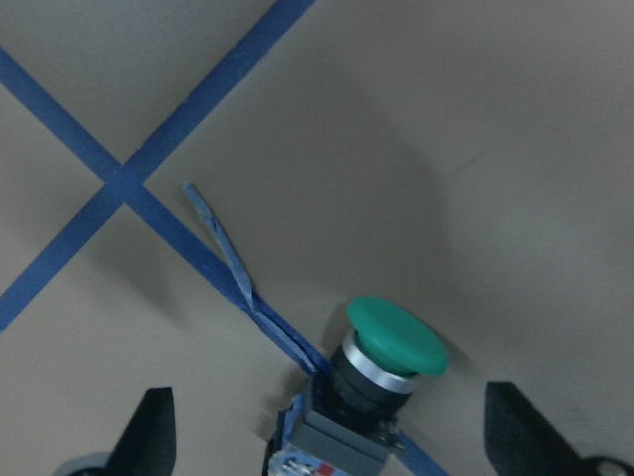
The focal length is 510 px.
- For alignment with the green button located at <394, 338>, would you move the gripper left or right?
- Right.
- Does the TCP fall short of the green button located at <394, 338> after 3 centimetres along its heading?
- Nope.
